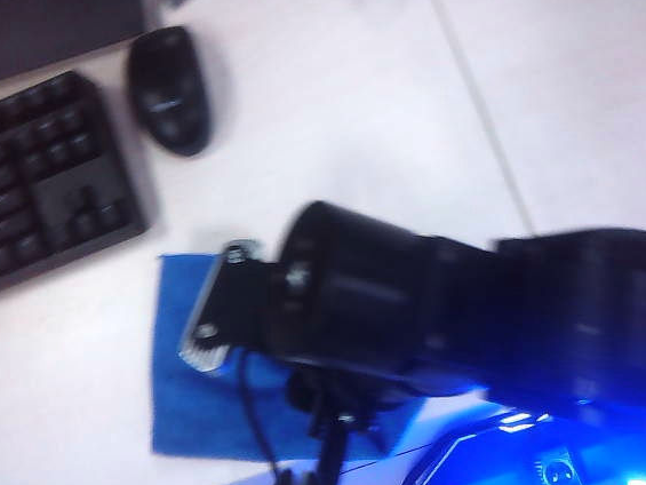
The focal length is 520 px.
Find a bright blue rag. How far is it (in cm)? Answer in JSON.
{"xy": [200, 422], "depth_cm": 38.4}
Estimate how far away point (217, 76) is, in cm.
43.2
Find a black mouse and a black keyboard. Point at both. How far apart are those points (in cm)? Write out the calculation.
Black mouse: at (168, 94), depth ≈ 39.5 cm
Black keyboard: at (54, 193), depth ≈ 39.7 cm
Offset across the image ≈ 11.5 cm
Depth offset = 39.7 - 39.5 = 0.2 cm
Distance = √(offset across the image² + depth offset²) = √(11.5² + 0.2²) = 11.5 cm
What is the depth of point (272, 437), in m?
0.379
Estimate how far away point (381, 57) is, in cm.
42.1
